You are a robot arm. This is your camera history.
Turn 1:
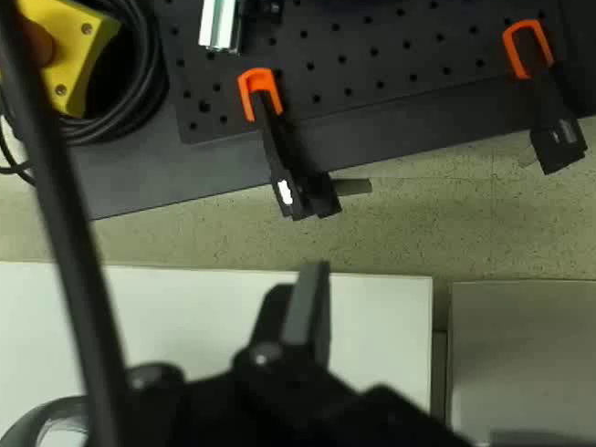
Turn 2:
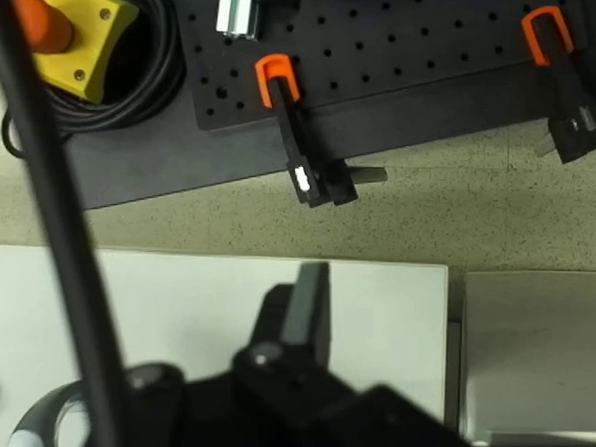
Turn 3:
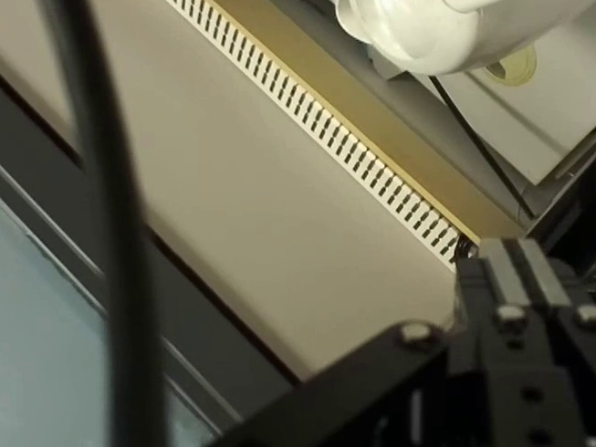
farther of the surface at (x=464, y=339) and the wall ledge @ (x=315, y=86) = The wall ledge @ (x=315, y=86)
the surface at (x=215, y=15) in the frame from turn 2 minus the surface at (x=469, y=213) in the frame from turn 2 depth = -30.4 inches
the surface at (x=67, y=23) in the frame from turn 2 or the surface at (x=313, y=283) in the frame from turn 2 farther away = The surface at (x=67, y=23) in the frame from turn 2
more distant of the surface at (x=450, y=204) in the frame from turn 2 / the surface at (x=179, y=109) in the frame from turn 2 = The surface at (x=450, y=204) in the frame from turn 2
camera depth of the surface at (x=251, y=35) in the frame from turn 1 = 21.4 inches
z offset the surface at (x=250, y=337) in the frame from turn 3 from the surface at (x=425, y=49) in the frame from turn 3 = 9.0 inches
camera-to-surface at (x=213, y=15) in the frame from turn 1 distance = 20.9 inches
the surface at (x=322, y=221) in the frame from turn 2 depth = 55.6 inches
